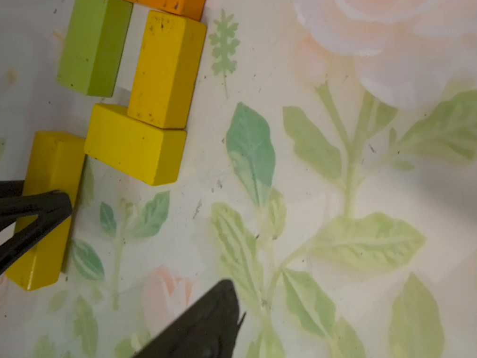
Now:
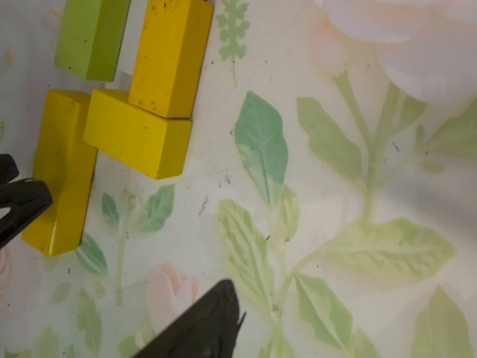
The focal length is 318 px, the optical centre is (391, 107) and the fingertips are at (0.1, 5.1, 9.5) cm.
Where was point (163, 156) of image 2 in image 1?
[159, 164]
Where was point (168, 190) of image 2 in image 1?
[164, 196]
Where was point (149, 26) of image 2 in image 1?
[147, 45]
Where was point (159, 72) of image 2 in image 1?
[156, 87]
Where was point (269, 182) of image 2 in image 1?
[258, 185]
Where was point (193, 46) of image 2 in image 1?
[187, 63]
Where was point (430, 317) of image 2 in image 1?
[405, 301]
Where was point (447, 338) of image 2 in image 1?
[420, 320]
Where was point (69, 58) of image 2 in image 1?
[70, 76]
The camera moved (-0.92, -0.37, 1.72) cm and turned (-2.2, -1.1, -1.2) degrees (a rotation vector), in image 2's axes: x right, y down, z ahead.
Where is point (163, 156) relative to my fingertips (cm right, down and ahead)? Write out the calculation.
Match in image 1: (159, 164)
Lens distortion: small, but non-square pixels can throw off triangulation
Depth by eye ≈ 16.6 cm
Right of the camera ≈ -12.0 cm
Down from the camera ≈ 2.4 cm
Offset = (right, down, depth) - fingertips = (-12.0, 2.4, 16.6) - (0.1, 5.1, 9.5) = (-12.1, -2.7, 7.1) cm
Between the fingers? no
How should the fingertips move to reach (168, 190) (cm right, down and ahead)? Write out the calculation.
Match in image 1: (164, 196)
Lens distortion: small
Corrected for the turn = (164, 196) rotated by (2.2, 1.1, 1.2) degrees = (174, 177)
Shift in y = 177 - 190 = -13 px
Pixels from centre = 177 - 107 = 70 px
Depth = (focal length * move down - pixels from centre * move ahead) / shift = (318 * (-0.37) - 70 * 1.72) / (-13) = (-117.66 - 120.4) / (-13) = -238.06 / (-13) = 18.3 cm
Right of the camera ≈ -12.9 cm
Down from the camera ≈ 4.4 cm
Offset = (right, down, depth) - fingertips = (-12.9, 4.4, 18.3) - (0.1, 5.1, 9.5) = (-13.0, -0.7, 8.8) cm
Between the fingers? no
